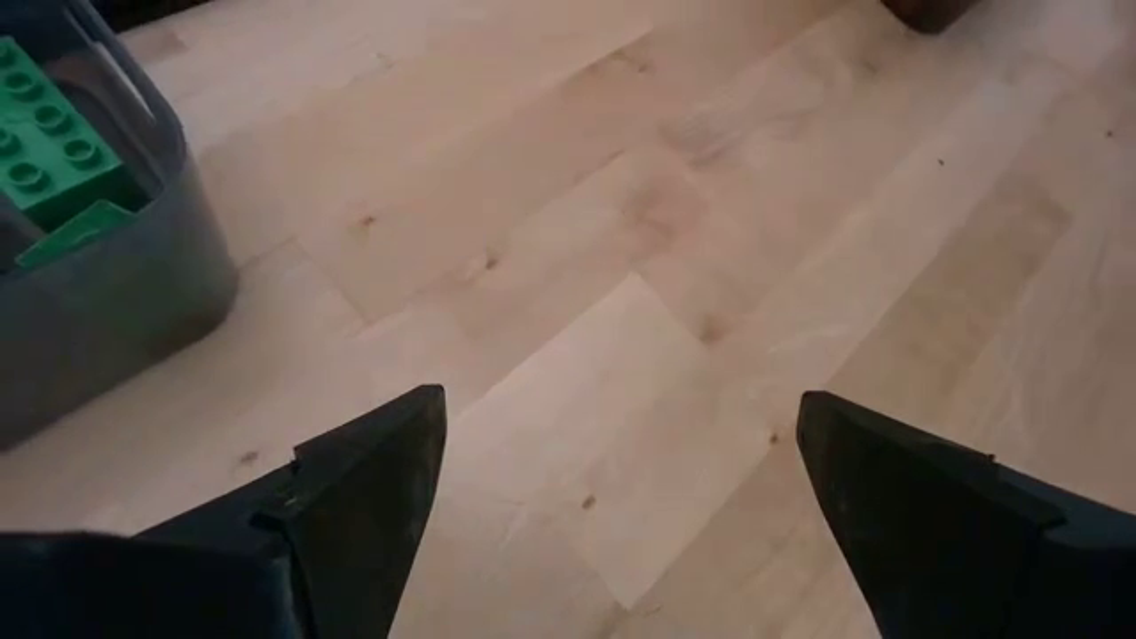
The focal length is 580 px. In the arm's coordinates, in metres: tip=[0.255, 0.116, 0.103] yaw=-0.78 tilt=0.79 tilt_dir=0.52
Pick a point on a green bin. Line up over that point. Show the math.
Green bin: pixel (98, 284)
Going straight down, the gripper lands at: (522, 497)
Gap right in the picture: about -0.119 m
Gap up in the picture: about 0.040 m
Picture right, in the arm's axes = (cos(yaw), sin(yaw)) = (cos(-0.78), sin(-0.78)) = (0.711, -0.703)
Picture up, in the arm's axes = (-sin(yaw), cos(yaw)) = (0.703, 0.711)
Move = gap right * picture right + gap up * picture up = -0.119 * (0.711, -0.703) + 0.040 * (0.703, 0.711) = (-0.056, 0.112) m
New position = tip + move = (0.255, 0.116) + (-0.056, 0.112) = (0.199, 0.228) m
Distance to move = sqrt((-0.056)^2 + 0.112^2) = 0.125 m
Lined up already (within 0.02 m)? 0.125 >= 0.02, so no
